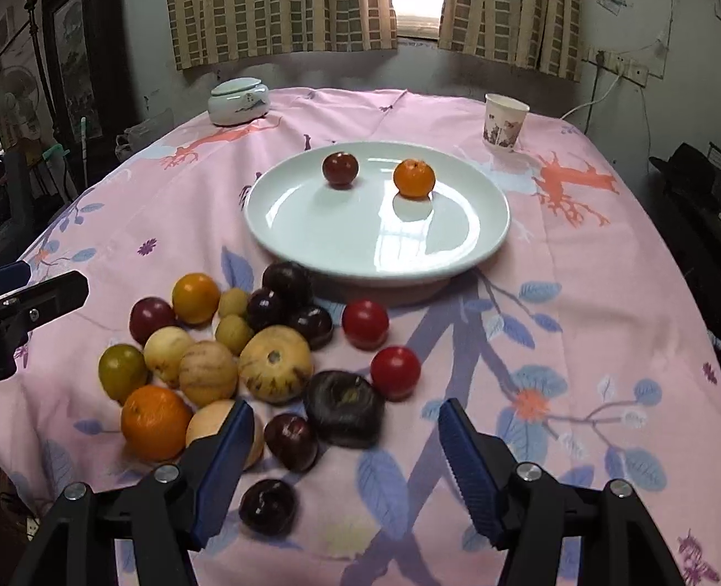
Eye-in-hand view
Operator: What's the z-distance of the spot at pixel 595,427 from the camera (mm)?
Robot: around 173mm
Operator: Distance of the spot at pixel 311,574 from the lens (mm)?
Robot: around 110mm
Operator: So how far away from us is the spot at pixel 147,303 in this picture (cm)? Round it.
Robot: around 22cm
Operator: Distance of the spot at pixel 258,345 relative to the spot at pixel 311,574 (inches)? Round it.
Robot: around 5in
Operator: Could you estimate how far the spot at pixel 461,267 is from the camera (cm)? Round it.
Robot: around 24cm
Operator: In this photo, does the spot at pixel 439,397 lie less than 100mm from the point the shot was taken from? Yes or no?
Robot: no
